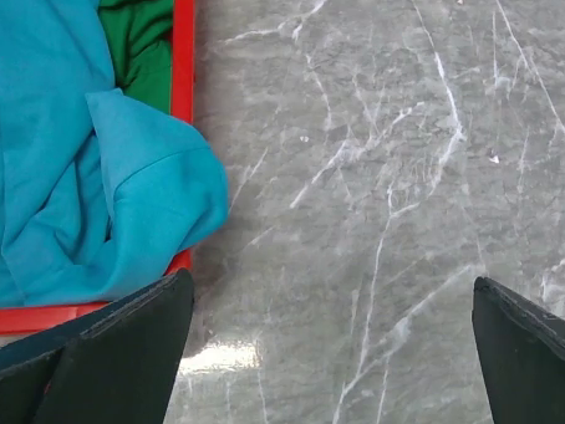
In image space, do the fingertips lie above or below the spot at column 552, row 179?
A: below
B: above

A

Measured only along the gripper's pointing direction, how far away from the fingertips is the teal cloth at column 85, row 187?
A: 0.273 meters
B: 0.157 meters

B

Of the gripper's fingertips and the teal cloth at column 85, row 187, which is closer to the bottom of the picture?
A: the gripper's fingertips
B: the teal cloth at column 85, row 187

A

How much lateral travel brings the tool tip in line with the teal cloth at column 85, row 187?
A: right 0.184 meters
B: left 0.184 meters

B

